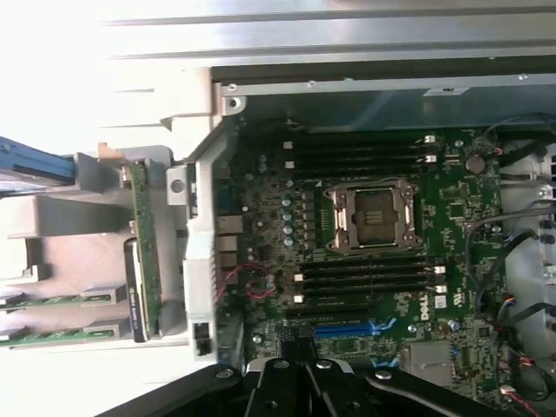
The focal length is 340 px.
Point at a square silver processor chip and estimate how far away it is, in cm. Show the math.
Position in the image: (427, 360)
Edge pixels: (403, 363), (451, 363)
Size in pixels = 451 − 403 = 48 px
Actual size ≈ 4.9 cm
Distance from the camera = focal length × actual size / size in pixels = 340 × 4.9 / 48 = 34.7 cm
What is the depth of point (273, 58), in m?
0.385
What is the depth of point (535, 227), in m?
0.376
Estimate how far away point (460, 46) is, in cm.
38.7
